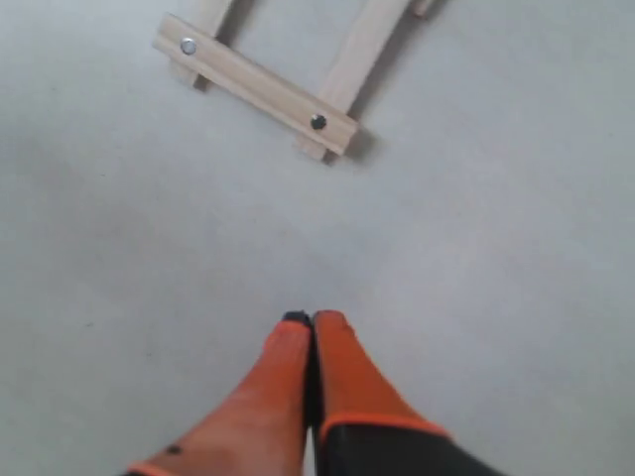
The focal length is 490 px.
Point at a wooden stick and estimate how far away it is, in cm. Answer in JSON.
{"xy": [214, 61], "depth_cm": 25.4}
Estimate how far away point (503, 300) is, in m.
0.26
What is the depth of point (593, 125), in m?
0.24
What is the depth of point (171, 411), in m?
0.29
